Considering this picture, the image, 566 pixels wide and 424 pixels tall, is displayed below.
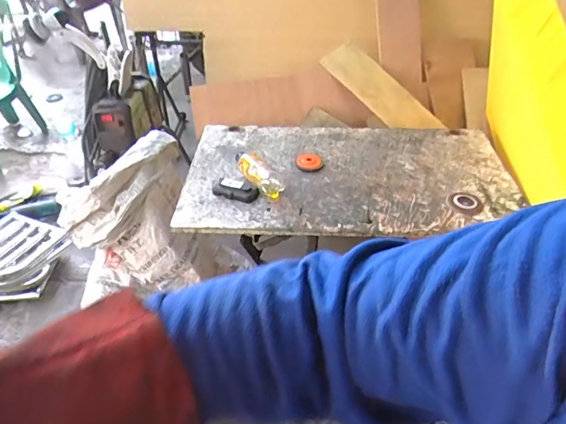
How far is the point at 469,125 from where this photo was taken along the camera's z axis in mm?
1759

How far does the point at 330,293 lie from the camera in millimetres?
292

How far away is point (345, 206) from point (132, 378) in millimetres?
817

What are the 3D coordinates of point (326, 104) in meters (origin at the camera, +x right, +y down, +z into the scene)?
(0.141, -0.352, 1.457)

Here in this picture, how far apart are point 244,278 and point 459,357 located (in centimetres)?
14.3

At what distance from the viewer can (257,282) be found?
304 millimetres

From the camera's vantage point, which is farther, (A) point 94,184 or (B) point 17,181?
(B) point 17,181

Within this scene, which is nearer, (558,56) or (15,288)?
(558,56)

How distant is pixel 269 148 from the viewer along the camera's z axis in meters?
1.217

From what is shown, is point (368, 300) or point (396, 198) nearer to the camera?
point (368, 300)

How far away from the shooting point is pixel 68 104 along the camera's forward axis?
8.392 ft

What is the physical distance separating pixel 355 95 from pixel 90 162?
3.005 ft

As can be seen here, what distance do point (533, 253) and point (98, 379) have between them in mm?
238

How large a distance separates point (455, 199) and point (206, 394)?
0.885 metres

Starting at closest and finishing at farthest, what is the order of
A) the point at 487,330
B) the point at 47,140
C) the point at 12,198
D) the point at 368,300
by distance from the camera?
1. the point at 487,330
2. the point at 368,300
3. the point at 12,198
4. the point at 47,140

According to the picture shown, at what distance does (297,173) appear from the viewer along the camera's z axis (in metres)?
1.127

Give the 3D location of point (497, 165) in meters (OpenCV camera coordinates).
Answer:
(0.560, -0.122, 1.164)

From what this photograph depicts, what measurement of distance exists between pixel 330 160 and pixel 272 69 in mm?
705

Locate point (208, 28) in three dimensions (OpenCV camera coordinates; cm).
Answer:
(-26.2, -64.7, 157.1)

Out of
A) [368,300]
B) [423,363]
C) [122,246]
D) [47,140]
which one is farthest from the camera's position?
[47,140]

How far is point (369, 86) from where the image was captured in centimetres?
138.8

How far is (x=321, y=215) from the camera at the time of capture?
0.999 meters

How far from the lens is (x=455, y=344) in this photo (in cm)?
23.7
